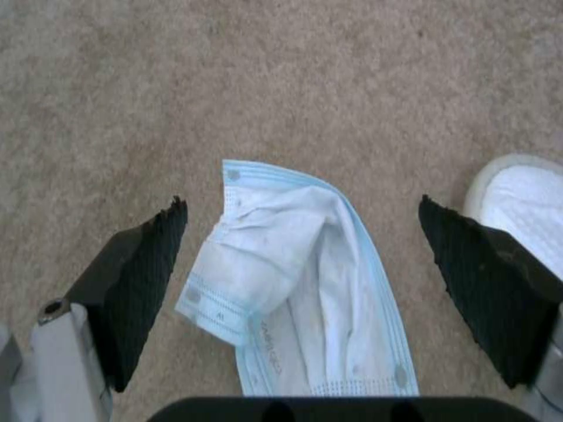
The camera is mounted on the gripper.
Q: What distance is pixel (358,90) from the camera at? Roughly is fine. Use a full sentence.
A: Pixel (358,90) is at a depth of 226mm.
Q: Could you estimate how far pixel (487,204) is from the camera? Roughly is fine. Use a full sentence.
A: Pixel (487,204) lies at roughly 162mm from the camera.
Q: distance between pixel (301,161) and the white slipper near (525,205)? Roughly is fine. Use a full sentence.
A: The straight-line distance between pixel (301,161) and the white slipper near (525,205) is 132mm.
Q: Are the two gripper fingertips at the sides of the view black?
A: Yes, both are black.
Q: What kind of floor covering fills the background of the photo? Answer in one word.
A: Carpet
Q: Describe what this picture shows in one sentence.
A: A crumpled pale blue and white disposable face mask lies on a beige carpet between two black gripper fingers, with part of a white slipper-like item at the right edge.
Q: Which is nearer to the camera, would you say: pixel (41,49) or the white slipper near (525,205)? Use a full sentence.
A: Between pixel (41,49) and the white slipper near (525,205), the one that comes first in depth is the white slipper near (525,205).
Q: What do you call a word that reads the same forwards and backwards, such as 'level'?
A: A palindrome
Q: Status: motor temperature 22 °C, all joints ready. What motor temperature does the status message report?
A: The motor temperature is 22 °C.
